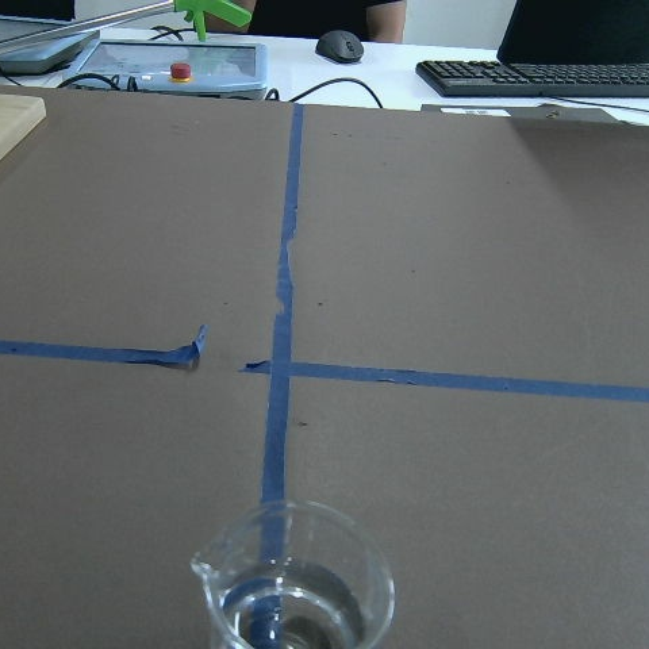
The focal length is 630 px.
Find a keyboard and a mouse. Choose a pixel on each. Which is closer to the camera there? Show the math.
Keyboard: pixel (450, 77), depth ~ 101.2 cm
Mouse: pixel (340, 46), depth ~ 111.5 cm
Compare the depths: 101.2 < 111.5
Closer to the camera: keyboard
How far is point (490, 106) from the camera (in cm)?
96.1
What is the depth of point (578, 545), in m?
0.24
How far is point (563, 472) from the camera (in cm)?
27.3
